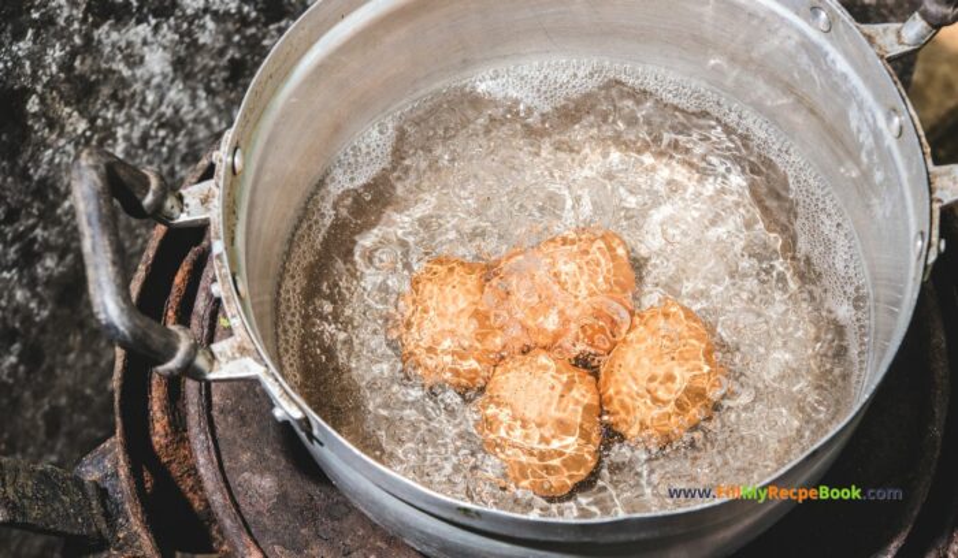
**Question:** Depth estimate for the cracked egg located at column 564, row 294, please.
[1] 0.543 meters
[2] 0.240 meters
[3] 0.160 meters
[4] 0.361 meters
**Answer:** [1]

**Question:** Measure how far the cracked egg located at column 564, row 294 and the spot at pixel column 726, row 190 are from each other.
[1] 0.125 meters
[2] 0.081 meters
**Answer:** [1]

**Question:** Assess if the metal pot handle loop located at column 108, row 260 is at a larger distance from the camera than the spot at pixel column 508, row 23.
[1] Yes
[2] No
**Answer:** [2]

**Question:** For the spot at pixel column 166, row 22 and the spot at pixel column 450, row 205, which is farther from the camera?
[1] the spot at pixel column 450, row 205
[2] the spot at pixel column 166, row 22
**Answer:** [2]

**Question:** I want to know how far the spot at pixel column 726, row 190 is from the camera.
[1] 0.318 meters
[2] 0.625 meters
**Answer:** [2]

